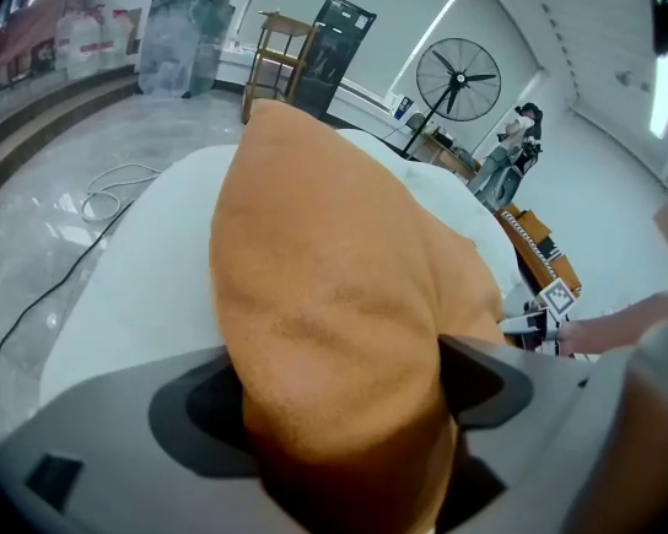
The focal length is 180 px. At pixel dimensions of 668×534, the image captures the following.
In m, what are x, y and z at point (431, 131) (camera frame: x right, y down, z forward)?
(1.177, -1.633, 1.730)

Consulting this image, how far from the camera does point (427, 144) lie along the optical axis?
1.73 meters

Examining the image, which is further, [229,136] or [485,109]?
[485,109]

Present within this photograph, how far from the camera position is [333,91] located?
1.11 m

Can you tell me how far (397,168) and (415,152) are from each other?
2260 mm

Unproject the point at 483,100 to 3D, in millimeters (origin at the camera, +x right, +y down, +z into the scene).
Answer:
(1299, -1446, 946)

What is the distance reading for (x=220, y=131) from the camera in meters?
0.77

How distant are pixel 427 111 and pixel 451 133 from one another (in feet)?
1.91

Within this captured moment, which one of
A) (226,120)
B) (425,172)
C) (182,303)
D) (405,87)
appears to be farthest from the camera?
(405,87)

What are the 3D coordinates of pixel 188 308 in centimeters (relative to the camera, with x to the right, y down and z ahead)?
(-8.8, 2.7, 9.7)

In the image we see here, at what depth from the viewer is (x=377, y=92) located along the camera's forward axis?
155.5 centimetres

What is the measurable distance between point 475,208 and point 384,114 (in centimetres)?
196.3

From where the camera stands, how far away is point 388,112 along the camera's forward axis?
174.5 centimetres

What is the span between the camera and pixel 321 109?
1234 millimetres

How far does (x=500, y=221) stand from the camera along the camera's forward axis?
7.016 feet

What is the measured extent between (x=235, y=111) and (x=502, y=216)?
11.421 ft

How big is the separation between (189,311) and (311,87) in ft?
5.67

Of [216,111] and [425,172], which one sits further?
[216,111]

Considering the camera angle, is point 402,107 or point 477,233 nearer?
point 477,233

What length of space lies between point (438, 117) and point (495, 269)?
2.55 metres

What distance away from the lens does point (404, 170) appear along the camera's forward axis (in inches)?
13.24

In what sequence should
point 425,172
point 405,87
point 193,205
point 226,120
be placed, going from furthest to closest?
1. point 405,87
2. point 226,120
3. point 425,172
4. point 193,205

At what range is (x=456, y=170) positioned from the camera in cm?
174.4
